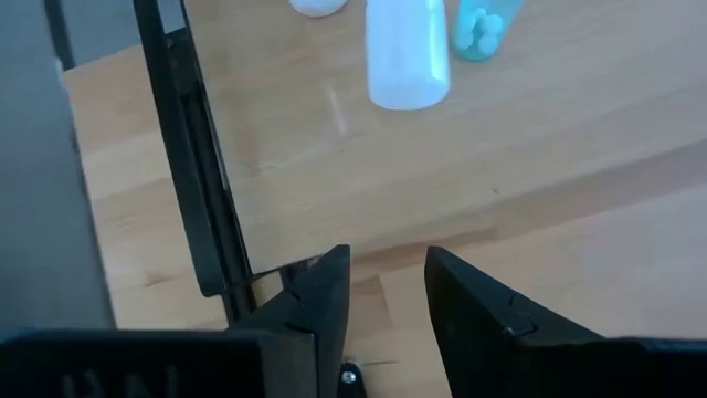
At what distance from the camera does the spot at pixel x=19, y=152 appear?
1376 mm
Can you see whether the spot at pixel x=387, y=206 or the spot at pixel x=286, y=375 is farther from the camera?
the spot at pixel x=387, y=206
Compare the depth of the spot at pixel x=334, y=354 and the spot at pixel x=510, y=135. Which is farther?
the spot at pixel x=510, y=135
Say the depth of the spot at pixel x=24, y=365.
37 mm
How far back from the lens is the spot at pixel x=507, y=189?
158 mm
